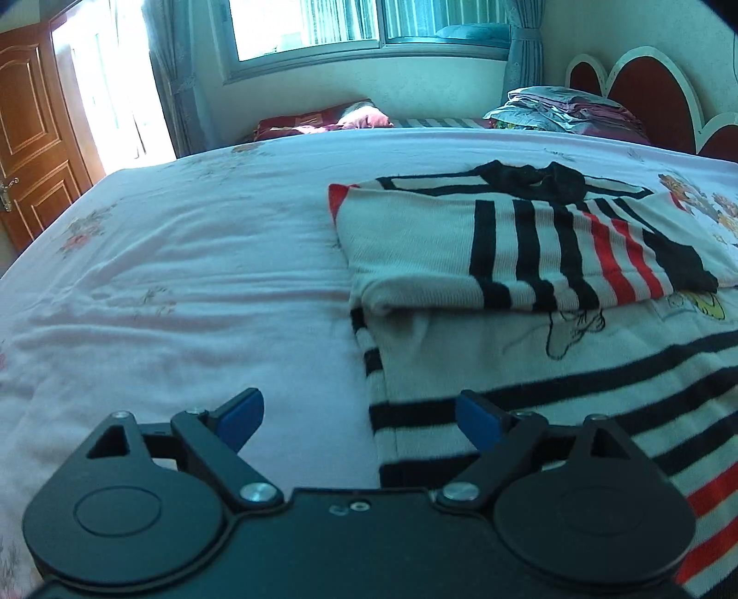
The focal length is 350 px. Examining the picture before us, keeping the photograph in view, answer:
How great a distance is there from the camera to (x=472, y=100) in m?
1.65

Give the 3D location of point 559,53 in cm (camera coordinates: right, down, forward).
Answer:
(118.5, -155.2, 134.8)

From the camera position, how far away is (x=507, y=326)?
0.20 metres

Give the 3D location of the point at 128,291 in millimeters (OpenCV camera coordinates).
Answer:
(-213, -19, 263)

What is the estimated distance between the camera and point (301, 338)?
0.705ft

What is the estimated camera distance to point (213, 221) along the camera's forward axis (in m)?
0.34

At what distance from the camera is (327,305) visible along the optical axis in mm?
235

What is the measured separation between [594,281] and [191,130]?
193.9 centimetres

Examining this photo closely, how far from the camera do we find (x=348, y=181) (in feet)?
1.27

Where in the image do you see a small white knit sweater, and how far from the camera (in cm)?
(530, 368), 18.1 cm

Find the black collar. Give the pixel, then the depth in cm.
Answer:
[530,177], 36.7 cm

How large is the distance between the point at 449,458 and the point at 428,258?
0.15 meters

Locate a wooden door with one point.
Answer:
(27, 128)

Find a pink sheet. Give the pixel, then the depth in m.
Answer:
(184, 286), 0.264 m

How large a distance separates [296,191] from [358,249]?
16.2 centimetres

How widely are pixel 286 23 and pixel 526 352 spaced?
2.16 metres

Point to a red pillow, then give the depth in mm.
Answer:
(323,121), 1460 mm

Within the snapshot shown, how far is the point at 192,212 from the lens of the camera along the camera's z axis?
0.36 metres

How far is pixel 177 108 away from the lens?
1408 millimetres

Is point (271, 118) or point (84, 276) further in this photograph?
point (271, 118)

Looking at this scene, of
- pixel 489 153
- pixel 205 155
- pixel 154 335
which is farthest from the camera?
pixel 205 155

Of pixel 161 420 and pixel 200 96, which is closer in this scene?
pixel 161 420
